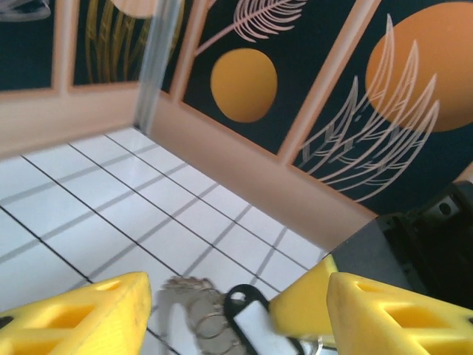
What's the left-right, up-down, front-back correction to get the jaws on the white label at pixel (x=255, y=325)? I need it in centimetres. Just the number. Positive means right and down and forward. Answer: [0.8, 5.0, 2.3]
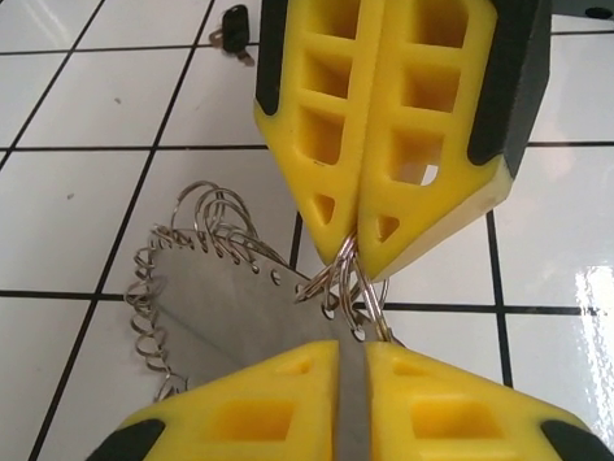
What's the left-right, up-down, front-back correction to get the jaws on the dark-headed key at pixel (x=233, y=27)? I need it in centimetres. Just the number. Count right and down and forward as positive. Answer: [-8.5, -0.4, 31.4]
